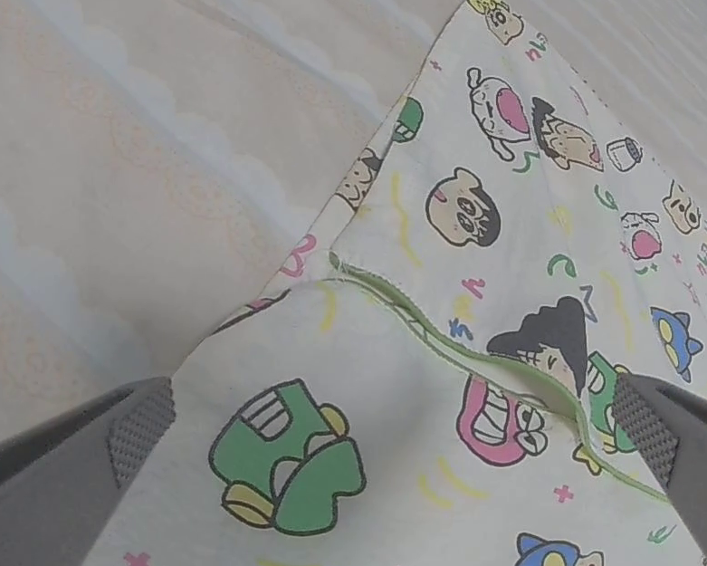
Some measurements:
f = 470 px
**Question:** Give me the range from the camera to the spot at pixel (614,239). Roughly is fine.
**Answer:** The spot at pixel (614,239) sits about 247 mm away.

**Question:** Give me the range from the camera to the spot at pixel (301,298). Roughly is fine.
**Answer:** The spot at pixel (301,298) sits about 159 mm away.

**Question:** Give me the range from the camera to the spot at pixel (643,244). Roughly is fine.
**Answer:** The spot at pixel (643,244) sits about 265 mm away.

**Question:** Give me the range from the camera to the spot at pixel (17,181). Roughly is fine.
**Answer:** The spot at pixel (17,181) sits about 138 mm away.

**Question:** Give me the range from the camera to the spot at pixel (393,5). Roughly is fine.
**Answer:** The spot at pixel (393,5) sits about 246 mm away.

